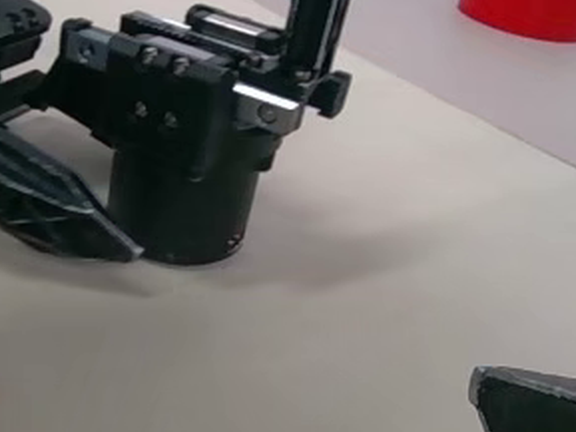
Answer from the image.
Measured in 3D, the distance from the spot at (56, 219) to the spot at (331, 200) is 5 inches.
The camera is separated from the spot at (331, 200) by 12 inches.
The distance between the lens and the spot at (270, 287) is 10 inches.
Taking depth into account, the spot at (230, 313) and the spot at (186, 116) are 2 inches apart.
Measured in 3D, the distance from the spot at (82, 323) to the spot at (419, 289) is 4 inches.
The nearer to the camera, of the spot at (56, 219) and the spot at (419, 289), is the spot at (56, 219).
